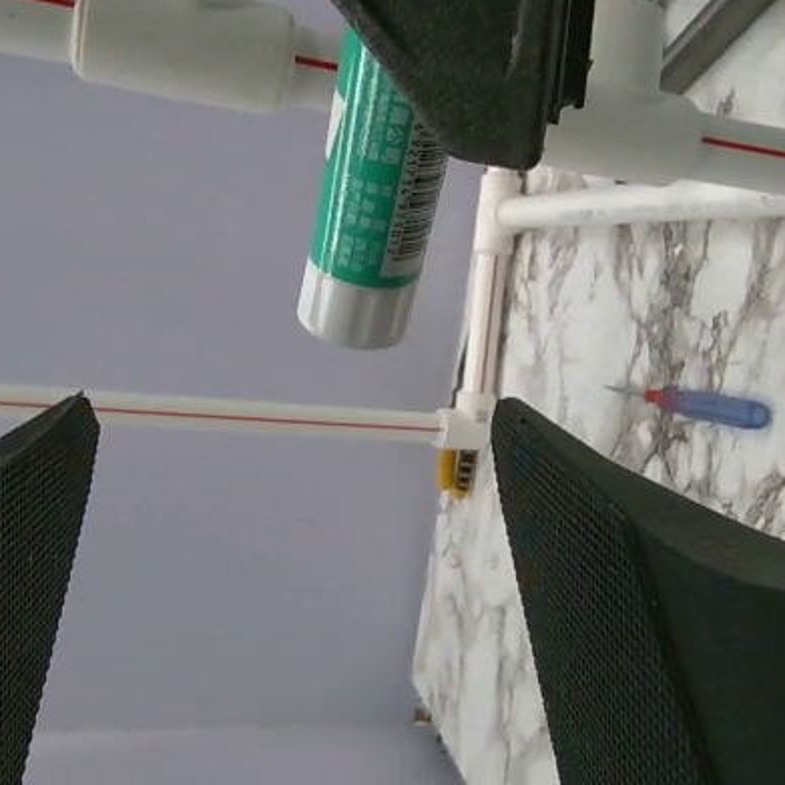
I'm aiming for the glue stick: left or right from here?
Right.

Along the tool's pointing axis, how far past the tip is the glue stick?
Around 0.3 in.

